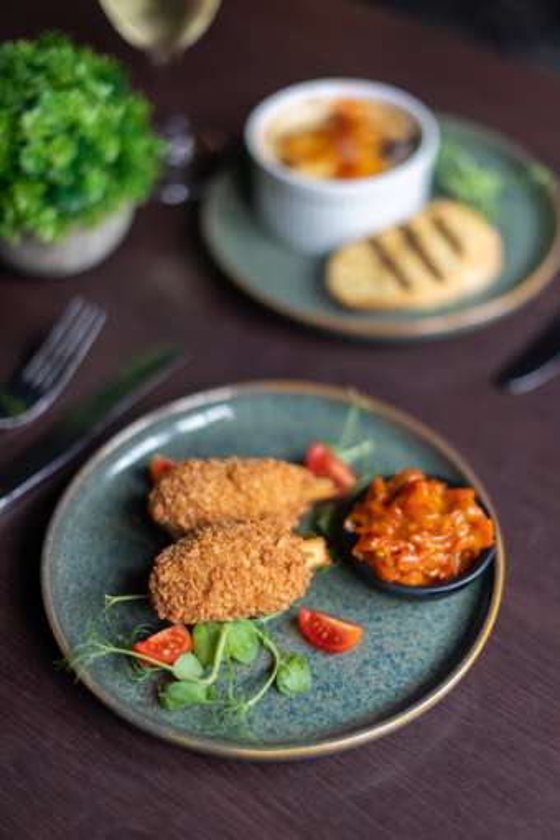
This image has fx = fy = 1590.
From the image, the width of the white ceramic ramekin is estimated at 12.2 cm.
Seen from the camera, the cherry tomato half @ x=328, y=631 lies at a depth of 79.8 cm.
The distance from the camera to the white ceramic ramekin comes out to 100.9 cm.
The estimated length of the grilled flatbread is 11.3 cm.
